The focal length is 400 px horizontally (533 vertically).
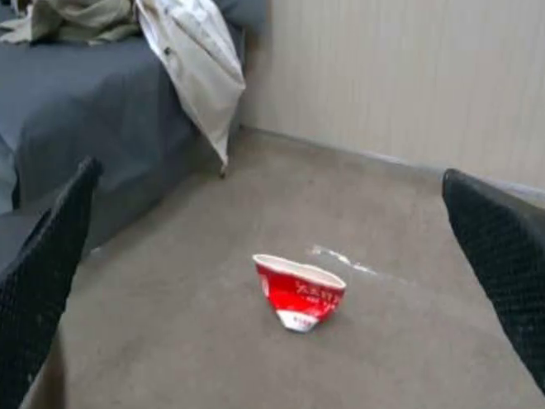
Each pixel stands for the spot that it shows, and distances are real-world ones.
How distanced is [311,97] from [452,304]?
0.633 m

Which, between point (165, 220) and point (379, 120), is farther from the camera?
point (379, 120)

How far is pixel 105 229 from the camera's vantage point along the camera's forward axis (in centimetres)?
85.5

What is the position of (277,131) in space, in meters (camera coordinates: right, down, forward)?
(0.012, -0.175, 1.309)

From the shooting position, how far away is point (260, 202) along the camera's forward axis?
1.013 m

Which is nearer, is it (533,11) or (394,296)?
(394,296)

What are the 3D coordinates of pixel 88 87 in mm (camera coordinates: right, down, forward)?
(-340, -161, 721)

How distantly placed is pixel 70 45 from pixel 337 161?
0.742 metres

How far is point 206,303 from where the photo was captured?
745mm

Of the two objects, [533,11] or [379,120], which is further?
[379,120]

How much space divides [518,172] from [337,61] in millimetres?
509

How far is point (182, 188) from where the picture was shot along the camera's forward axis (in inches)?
41.50

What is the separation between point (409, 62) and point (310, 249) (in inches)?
19.44

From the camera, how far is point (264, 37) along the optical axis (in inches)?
48.35

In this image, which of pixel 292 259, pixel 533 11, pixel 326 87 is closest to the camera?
pixel 292 259

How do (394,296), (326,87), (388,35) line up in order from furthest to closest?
1. (326,87)
2. (388,35)
3. (394,296)

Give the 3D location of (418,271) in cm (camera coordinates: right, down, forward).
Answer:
(28.7, 9.9, 82.8)

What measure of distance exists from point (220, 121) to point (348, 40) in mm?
404

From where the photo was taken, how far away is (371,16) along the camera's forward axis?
108.7cm

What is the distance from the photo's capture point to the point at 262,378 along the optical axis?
24.63 inches

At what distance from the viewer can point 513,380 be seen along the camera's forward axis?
638 mm

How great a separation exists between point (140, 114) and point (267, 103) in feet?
1.789

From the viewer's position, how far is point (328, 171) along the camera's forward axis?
1141mm
